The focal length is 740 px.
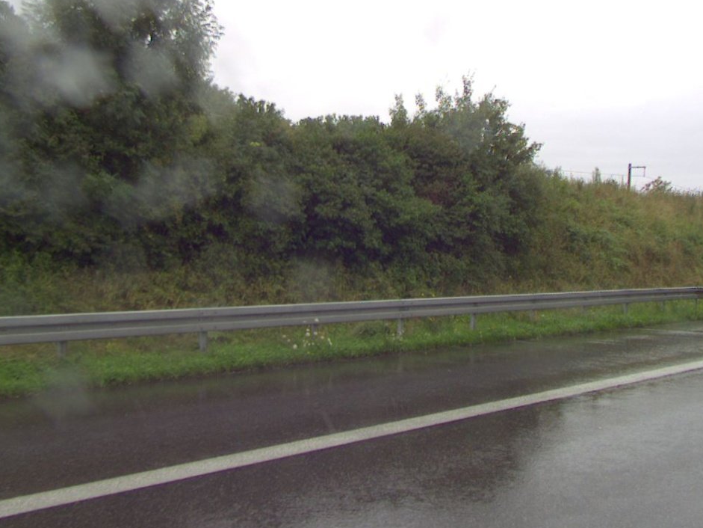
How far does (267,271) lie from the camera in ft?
50.6

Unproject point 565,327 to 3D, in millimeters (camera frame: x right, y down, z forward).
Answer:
(4322, 1221, 15327)

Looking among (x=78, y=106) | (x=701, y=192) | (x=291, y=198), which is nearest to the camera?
(x=78, y=106)

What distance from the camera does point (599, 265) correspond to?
23929mm

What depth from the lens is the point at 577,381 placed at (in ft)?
30.2

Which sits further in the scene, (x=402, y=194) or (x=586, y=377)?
(x=402, y=194)

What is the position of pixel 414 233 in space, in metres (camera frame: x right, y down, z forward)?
(1.48, -0.69, 17.88)

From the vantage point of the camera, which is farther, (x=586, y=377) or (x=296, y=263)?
(x=296, y=263)

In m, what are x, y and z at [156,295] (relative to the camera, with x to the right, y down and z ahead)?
(-3.53, 0.54, 13.22)

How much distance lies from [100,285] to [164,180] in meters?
2.34

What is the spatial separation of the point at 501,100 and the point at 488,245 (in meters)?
4.33

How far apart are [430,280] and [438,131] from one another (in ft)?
14.0

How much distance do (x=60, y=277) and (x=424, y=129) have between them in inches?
432

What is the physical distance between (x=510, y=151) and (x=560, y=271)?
12.7 ft

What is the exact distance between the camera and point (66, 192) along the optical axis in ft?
41.4

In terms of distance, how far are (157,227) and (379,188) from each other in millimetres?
5791

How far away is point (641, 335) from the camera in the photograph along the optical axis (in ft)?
58.1

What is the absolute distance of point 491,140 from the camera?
21.4 metres

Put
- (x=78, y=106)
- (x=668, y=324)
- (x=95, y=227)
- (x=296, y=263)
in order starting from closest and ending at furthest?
1. (x=95, y=227)
2. (x=78, y=106)
3. (x=296, y=263)
4. (x=668, y=324)

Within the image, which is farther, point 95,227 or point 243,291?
point 243,291

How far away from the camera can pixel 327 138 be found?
16984 millimetres

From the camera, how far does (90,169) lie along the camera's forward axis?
1294 cm

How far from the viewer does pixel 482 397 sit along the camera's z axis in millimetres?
19396
